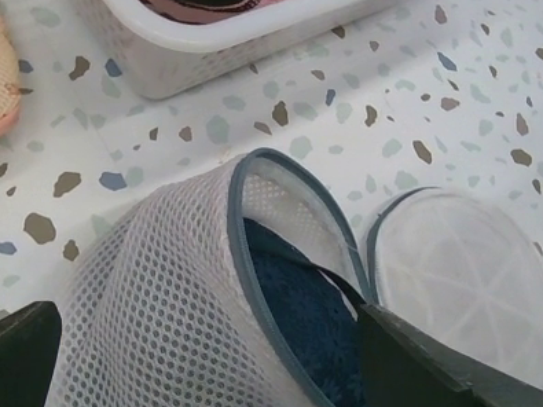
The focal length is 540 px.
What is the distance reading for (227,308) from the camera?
0.174 meters

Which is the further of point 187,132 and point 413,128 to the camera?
point 413,128

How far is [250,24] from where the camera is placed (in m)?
0.251

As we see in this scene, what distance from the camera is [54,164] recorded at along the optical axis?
0.296 m

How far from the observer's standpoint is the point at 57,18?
33.8 cm

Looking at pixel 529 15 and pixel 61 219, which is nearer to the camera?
pixel 61 219

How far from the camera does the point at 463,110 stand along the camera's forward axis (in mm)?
446

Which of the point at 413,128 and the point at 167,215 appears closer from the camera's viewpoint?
the point at 167,215

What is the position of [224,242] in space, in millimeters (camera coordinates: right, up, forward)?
(-16, -13, 176)

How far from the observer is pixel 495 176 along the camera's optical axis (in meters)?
0.428

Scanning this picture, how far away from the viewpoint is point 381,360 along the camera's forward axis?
0.126 metres

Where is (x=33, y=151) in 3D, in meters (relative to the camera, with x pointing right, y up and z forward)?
(-0.134, 0.029, 0.295)

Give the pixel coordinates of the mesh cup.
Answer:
(187,376)

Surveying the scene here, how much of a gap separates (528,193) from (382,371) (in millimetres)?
358

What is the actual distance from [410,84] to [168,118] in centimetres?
20.4

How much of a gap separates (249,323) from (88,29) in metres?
0.255

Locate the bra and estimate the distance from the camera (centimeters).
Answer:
(304,321), 22.9 centimeters

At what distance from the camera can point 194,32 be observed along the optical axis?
235 millimetres

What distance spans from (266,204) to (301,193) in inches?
0.78
